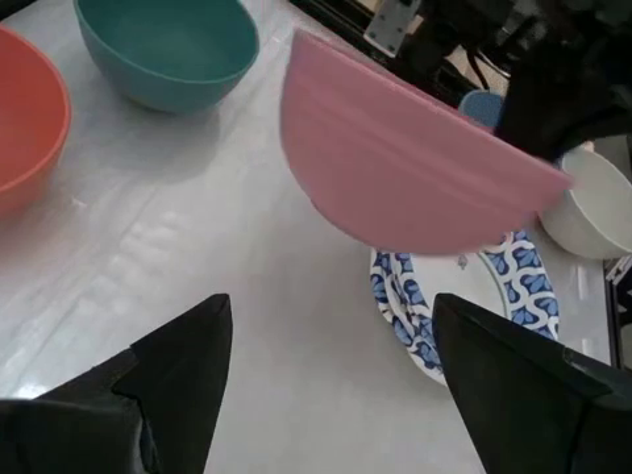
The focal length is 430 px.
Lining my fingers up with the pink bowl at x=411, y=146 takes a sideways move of 3.8 centimetres to the right.
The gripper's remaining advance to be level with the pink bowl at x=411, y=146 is 8.3 centimetres.
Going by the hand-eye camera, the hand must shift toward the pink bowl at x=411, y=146 up.
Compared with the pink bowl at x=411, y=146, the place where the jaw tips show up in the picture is lower.
